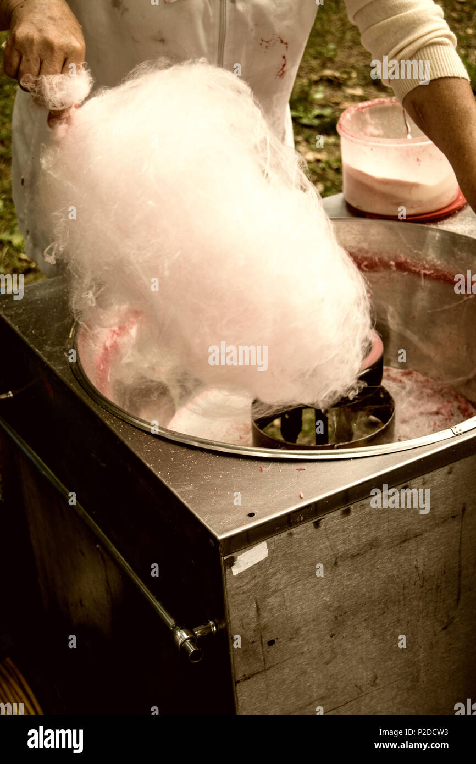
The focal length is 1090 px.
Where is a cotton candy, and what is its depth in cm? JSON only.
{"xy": [201, 241], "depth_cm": 108.4}
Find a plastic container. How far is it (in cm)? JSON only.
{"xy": [392, 162], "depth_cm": 155.3}
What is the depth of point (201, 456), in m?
1.122
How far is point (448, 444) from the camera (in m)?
1.095
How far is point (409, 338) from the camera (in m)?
1.498
